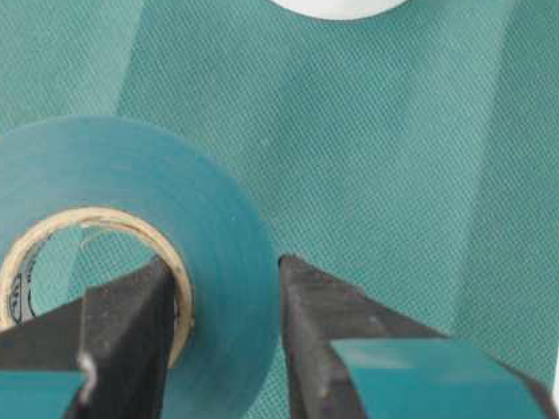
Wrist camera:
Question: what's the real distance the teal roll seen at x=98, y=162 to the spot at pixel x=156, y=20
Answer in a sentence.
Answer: The distance separating the teal roll seen at x=98, y=162 and the spot at pixel x=156, y=20 is roughly 9.8 cm.

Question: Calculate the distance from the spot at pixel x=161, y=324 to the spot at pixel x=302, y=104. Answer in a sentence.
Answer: Going straight from the spot at pixel x=161, y=324 to the spot at pixel x=302, y=104 covers 13.4 cm.

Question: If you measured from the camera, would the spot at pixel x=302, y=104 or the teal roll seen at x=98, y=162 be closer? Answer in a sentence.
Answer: When the spot at pixel x=302, y=104 and the teal roll seen at x=98, y=162 are compared by distance to the camera, the closer is the teal roll seen at x=98, y=162.

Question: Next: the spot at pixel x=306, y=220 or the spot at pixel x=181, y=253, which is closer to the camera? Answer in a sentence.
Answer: Of the spot at pixel x=306, y=220 and the spot at pixel x=181, y=253, the camera is closer to the spot at pixel x=181, y=253.

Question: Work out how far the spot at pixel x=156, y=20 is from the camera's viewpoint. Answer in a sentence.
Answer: The camera's distance to the spot at pixel x=156, y=20 comes out to 25.1 cm.

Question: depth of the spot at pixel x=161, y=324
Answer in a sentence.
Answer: Along the camera's viewing axis, the spot at pixel x=161, y=324 is 13.0 cm out.

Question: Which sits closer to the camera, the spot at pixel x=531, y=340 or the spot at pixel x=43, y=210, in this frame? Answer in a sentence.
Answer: Between the spot at pixel x=43, y=210 and the spot at pixel x=531, y=340, the nearer to the camera turns out to be the spot at pixel x=43, y=210.

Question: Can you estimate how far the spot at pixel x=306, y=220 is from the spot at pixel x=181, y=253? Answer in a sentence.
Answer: A straight line from the spot at pixel x=181, y=253 to the spot at pixel x=306, y=220 would be 8.6 cm long.

